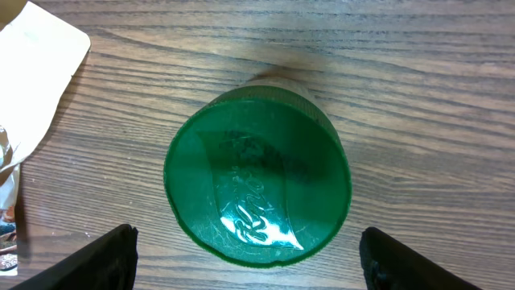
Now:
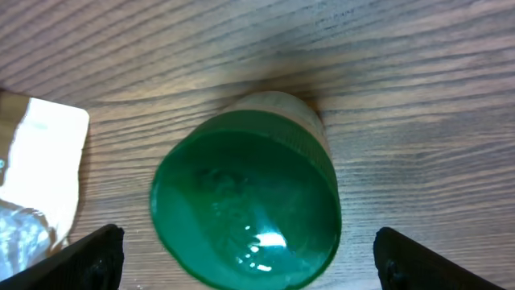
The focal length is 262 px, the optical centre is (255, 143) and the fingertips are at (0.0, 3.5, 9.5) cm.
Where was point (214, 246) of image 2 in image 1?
[219, 207]
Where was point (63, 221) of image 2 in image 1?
[25, 145]
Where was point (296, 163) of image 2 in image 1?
[329, 150]
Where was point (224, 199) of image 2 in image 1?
[246, 165]
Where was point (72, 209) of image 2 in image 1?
[39, 136]
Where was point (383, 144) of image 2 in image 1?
[371, 160]
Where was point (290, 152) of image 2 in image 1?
[327, 139]
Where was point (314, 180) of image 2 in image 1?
[339, 170]
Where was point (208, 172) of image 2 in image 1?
[240, 136]
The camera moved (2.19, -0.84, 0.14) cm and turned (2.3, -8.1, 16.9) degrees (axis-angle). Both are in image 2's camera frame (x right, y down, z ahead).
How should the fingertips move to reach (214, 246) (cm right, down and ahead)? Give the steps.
Match in image 1: (219, 207)
Lens distortion: small
With the camera's turn undone = (219, 207) rotated by (-2.3, 8.1, -16.9) degrees = (277, 220)
Shift in x = 277 − 214 = 63 px
Pixels from centre = 277 − 255 = 22 px
Depth = (focal length × move right − pixels from centre × move ahead) / shift = (262 × 2.19 − 22 × 0.14) / 63 = (573.78 − 3.08) / 63 = 570.7 / 63 = 9.1 cm
Right of the camera = (x − centre x) × depth / focal length = (214 − 255) × 9.1 / 262 = -1.4 cm
Down from the camera = (y − centre y) × depth / focal length = (246 − 143) × 9.1 / 262 = 3.6 cm
Offset = (right, down, depth) − fingertips = (-1.4, 3.6, 9.1) − (0.0, 3.5, 9.5) = (-1.4, 0.1, -0.4) cm
Would the fingertips close on that exact spot? yes
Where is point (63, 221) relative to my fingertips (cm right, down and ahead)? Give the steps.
Match in image 1: (25, 145)
Lens distortion: small
With the camera's turn undone = (25, 145) rotated by (-2.3, 8.1, -16.9) degrees = (93, 210)
Shift in x = 93 − 63 = 30 px
Pixels from centre = 93 − 255 = -162 px
Depth = (focal length × move right − pixels from centre × move ahead) / shift = (262 × 2.19 − (-162) × 0.14) / 30 = (573.78 − (-22.68)) / 30 = 596.46 / 30 = 19.9 cm
Right of the camera ≈ -14.8 cm
Down from the camera ≈ 6.0 cm
Offset = (right, down, depth) − fingertips = (-14.8, 6.0, 19.9) − (0.0, 3.5, 9.5) = (-14.8, 2.5, 10.4) cm
Would the fingertips close on that exact spot? no
